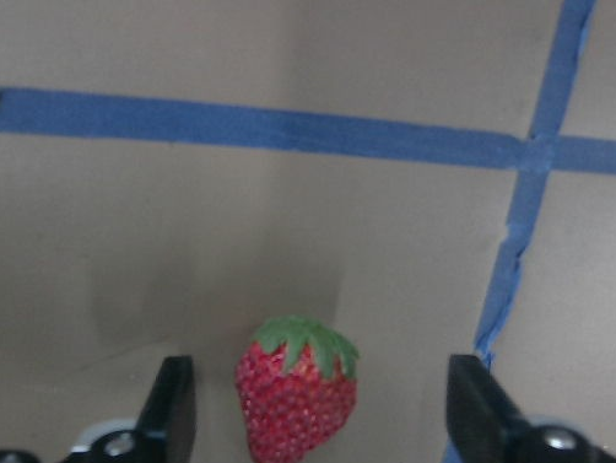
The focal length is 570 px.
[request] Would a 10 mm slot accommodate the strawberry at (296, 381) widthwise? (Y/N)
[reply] N.
